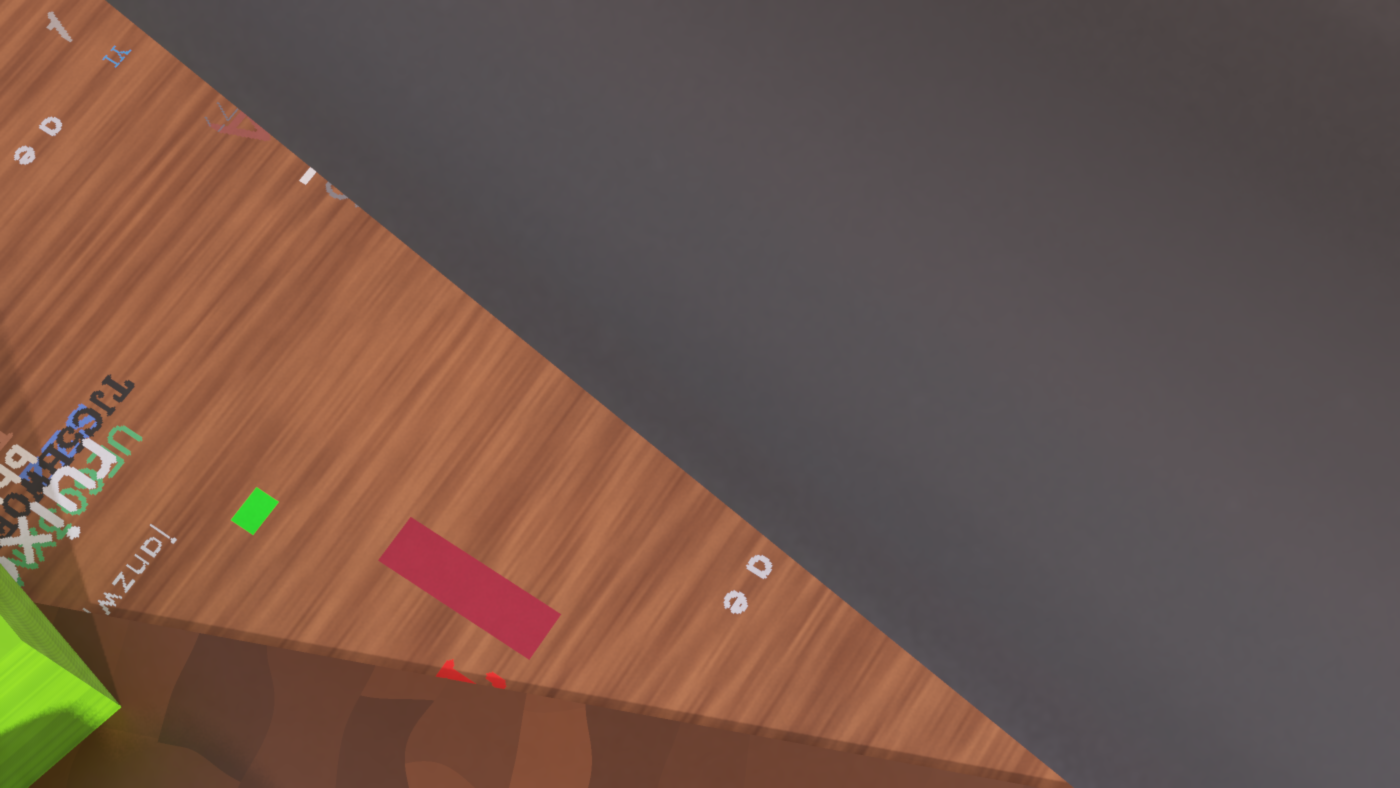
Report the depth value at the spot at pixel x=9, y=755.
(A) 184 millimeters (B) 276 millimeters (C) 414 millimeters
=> (C) 414 millimeters
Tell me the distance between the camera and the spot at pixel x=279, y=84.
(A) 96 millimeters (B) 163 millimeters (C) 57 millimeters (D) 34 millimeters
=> (B) 163 millimeters
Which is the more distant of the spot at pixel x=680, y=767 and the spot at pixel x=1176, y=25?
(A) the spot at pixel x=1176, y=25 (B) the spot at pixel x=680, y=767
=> (B) the spot at pixel x=680, y=767
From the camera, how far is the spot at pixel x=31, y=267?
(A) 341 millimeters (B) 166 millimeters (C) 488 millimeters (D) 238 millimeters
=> (C) 488 millimeters
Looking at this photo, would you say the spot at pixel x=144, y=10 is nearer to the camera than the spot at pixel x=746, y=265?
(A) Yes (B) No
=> (B) No
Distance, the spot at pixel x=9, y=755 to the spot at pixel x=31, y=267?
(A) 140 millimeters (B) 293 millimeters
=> (A) 140 millimeters
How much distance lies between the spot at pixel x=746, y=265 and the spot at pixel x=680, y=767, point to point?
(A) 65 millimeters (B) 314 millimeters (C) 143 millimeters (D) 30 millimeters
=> (B) 314 millimeters
